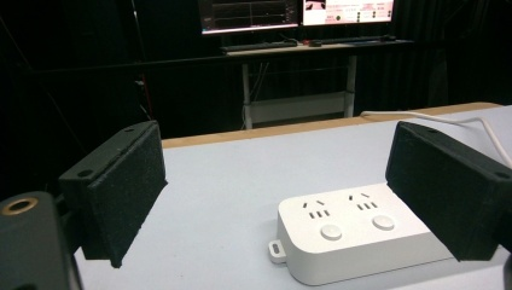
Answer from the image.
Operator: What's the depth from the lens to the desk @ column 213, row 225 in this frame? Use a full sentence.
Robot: From where the picture was taken, the desk @ column 213, row 225 is about 10.1 in away.
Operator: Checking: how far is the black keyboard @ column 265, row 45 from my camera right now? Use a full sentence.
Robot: The distance from the camera to the black keyboard @ column 265, row 45 is 62.4 in.
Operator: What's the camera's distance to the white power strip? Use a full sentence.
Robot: By my estimate, the white power strip is 7.3 in from the camera.
